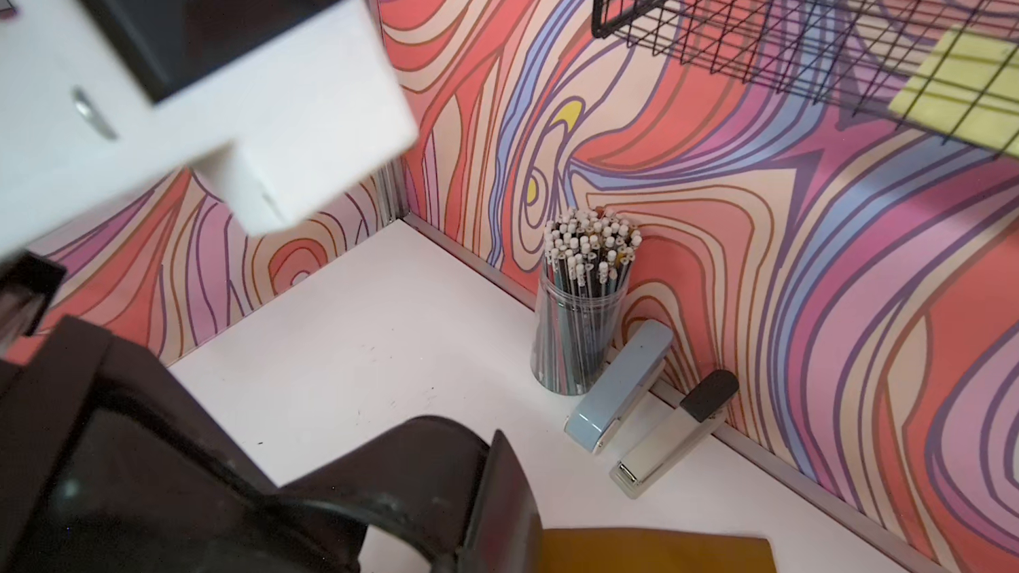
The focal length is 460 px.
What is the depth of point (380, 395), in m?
0.54
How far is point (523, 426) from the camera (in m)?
0.51
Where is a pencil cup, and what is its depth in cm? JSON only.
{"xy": [577, 322], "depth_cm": 44.6}
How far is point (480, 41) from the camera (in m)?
0.49
